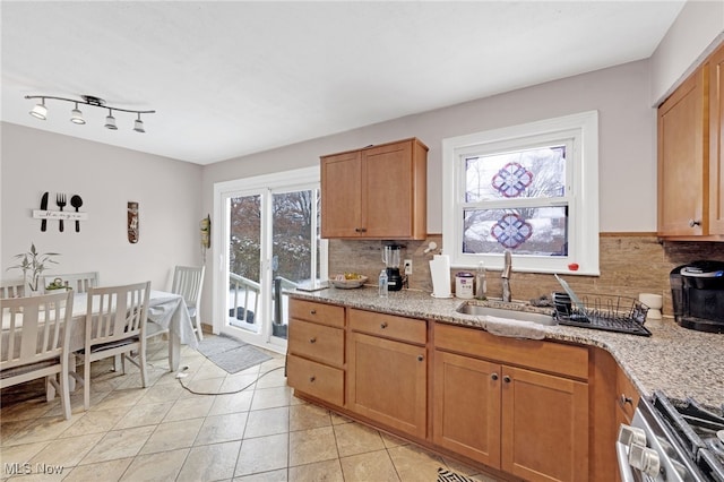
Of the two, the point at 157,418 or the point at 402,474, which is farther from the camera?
the point at 157,418

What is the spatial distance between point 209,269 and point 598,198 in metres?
4.52

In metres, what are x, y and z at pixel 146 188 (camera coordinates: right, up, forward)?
(-2.77, 0.68, 3.87)

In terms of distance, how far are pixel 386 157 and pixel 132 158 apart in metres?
3.32

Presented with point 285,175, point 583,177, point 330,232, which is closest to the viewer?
point 583,177

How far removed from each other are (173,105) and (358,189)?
1.70 metres

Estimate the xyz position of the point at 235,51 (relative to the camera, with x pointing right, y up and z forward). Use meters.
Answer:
(-0.75, 1.13, 1.79)

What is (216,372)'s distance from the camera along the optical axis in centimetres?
306

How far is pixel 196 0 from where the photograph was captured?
1.40 metres

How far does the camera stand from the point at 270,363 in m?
3.29

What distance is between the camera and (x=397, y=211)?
94.7 inches

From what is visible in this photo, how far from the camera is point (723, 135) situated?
1203 millimetres

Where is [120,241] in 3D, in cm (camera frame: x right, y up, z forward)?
(-294, -1, 366)

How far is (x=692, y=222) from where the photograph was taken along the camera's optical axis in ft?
4.56

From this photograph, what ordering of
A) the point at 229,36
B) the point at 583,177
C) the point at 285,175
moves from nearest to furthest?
the point at 229,36 < the point at 583,177 < the point at 285,175

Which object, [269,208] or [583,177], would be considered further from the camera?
[269,208]

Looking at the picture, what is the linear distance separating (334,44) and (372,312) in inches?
66.2

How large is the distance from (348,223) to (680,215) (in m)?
2.06

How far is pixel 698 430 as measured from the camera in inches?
31.3

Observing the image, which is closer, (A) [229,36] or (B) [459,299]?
(A) [229,36]

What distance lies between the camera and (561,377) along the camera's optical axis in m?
1.49

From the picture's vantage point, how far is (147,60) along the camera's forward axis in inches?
74.1

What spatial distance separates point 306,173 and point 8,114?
2.67 meters
